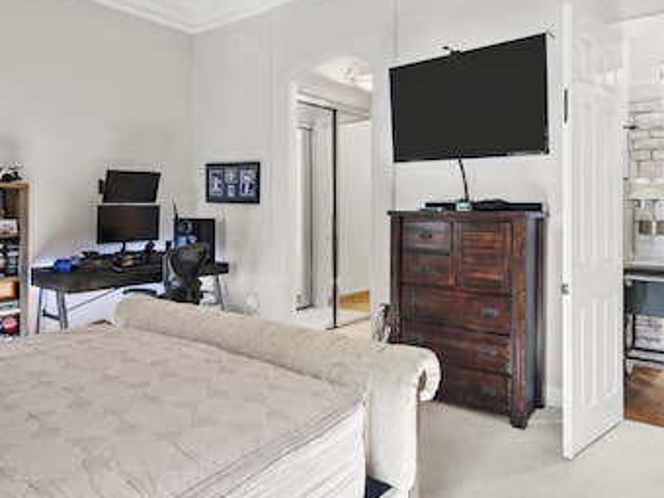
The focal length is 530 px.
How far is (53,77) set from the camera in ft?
14.8

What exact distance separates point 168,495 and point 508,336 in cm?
223

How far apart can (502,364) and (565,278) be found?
72 cm

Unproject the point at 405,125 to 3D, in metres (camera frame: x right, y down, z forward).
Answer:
(0.52, -0.86, 3.58)

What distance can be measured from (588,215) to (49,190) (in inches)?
162

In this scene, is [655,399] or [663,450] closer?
[663,450]

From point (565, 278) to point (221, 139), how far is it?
374 centimetres

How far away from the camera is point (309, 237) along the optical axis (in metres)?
6.35

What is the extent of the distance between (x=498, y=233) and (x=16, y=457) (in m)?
2.42

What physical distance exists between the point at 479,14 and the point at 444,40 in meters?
0.30

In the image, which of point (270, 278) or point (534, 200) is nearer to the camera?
point (534, 200)

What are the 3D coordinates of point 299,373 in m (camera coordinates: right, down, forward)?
(-0.10, 0.43, 1.88)

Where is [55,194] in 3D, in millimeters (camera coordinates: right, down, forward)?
(-2243, -470, 4599)

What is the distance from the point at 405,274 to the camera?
134 inches

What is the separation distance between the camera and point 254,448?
54.0 inches

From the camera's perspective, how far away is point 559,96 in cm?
314

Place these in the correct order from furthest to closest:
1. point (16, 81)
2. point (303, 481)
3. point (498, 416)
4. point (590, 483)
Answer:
1. point (16, 81)
2. point (498, 416)
3. point (590, 483)
4. point (303, 481)

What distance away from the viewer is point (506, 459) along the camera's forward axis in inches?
102

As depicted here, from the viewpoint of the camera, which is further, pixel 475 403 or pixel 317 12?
pixel 317 12

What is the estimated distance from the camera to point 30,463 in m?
1.23

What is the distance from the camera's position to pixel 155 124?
521 centimetres

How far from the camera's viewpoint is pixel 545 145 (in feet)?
9.50

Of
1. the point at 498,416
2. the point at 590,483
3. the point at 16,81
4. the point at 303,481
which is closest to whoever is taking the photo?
the point at 303,481
